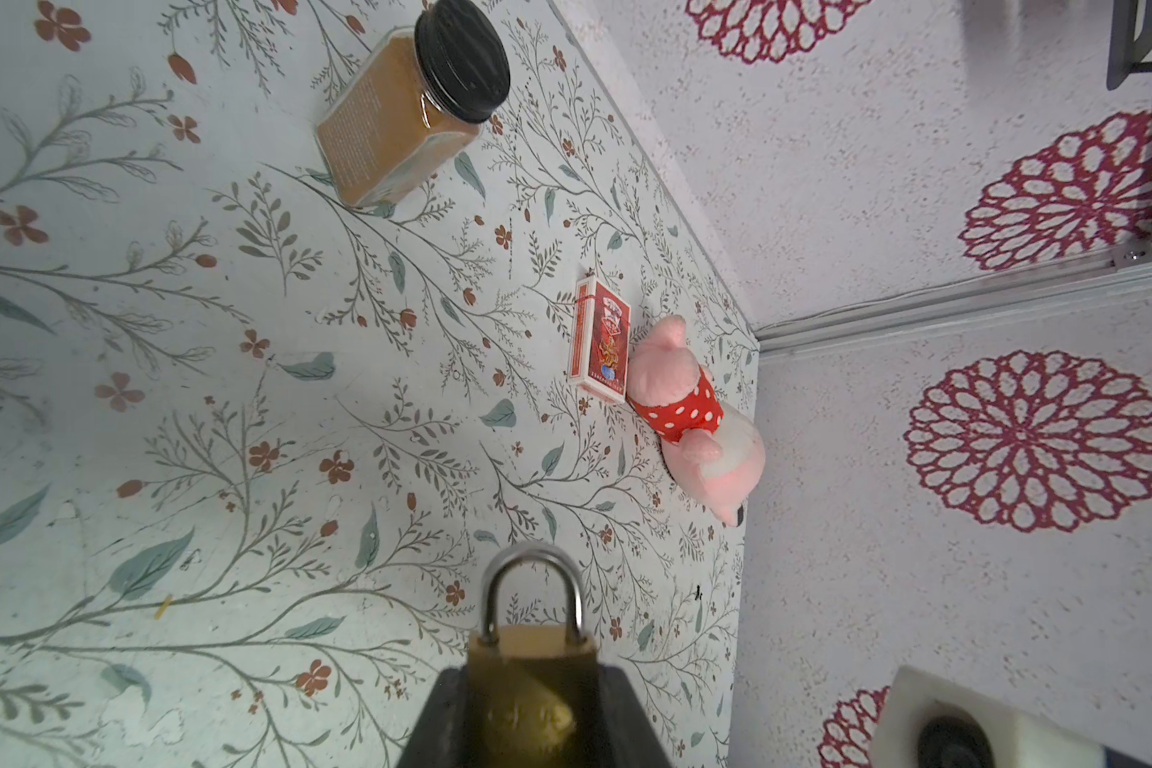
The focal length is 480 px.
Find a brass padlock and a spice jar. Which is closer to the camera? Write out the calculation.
Brass padlock: pixel (530, 666), depth ≈ 8.3 cm
Spice jar: pixel (412, 110), depth ≈ 20.9 cm
Depths: 8.3 < 20.9
Answer: brass padlock
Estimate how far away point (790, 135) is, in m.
0.520
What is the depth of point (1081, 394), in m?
0.516
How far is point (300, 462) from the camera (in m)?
0.238
